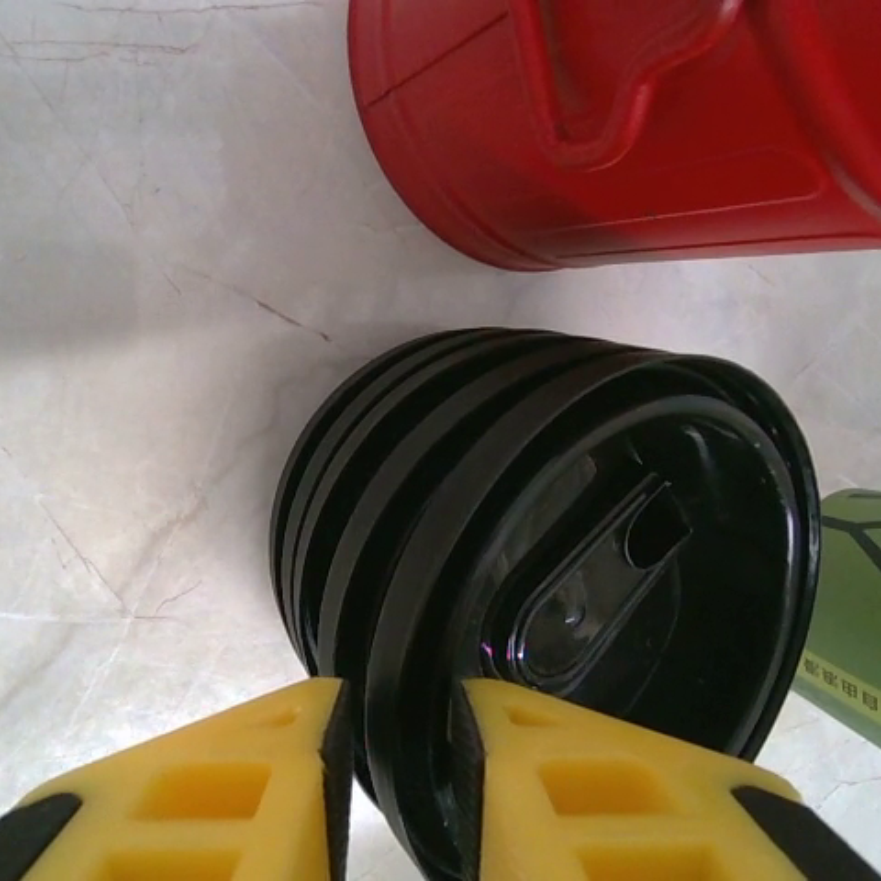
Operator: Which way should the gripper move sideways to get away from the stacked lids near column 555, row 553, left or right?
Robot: left
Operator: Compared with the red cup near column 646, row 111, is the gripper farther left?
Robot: Yep.
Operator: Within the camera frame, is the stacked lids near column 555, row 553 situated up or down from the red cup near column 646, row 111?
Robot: down
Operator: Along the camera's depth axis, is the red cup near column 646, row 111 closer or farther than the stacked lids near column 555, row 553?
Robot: closer
